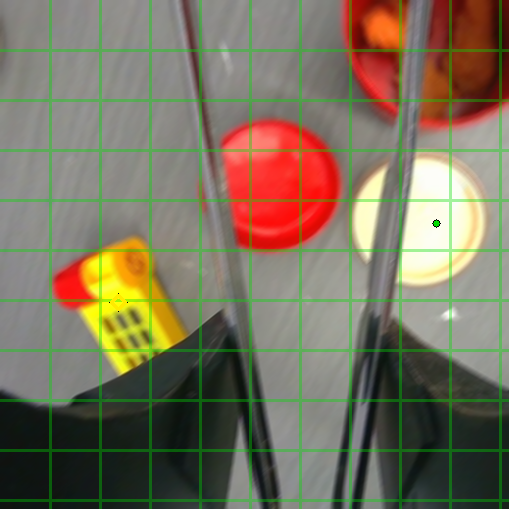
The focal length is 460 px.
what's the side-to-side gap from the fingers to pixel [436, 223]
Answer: 10.5 cm to the right.
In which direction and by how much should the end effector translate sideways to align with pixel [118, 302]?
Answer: 16.8 cm to the left.
